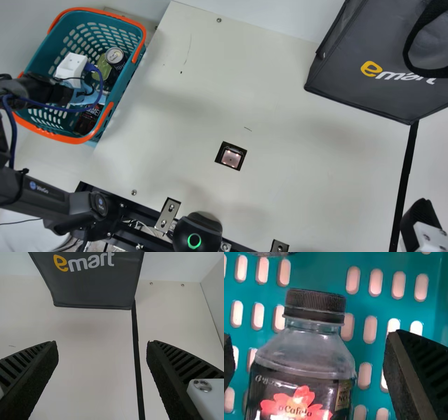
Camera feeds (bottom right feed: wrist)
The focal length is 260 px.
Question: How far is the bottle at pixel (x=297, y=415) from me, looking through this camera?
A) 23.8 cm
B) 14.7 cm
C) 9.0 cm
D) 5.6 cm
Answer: B)

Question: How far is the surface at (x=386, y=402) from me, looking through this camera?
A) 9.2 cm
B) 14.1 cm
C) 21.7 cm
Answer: C)

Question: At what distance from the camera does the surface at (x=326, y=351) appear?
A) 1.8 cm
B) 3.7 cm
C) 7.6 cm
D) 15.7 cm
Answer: D)

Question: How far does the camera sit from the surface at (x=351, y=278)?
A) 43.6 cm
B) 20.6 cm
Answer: B)

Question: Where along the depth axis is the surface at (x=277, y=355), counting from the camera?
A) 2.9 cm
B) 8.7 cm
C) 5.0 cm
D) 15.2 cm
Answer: D)

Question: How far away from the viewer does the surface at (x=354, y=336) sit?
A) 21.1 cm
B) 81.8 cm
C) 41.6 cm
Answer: A)

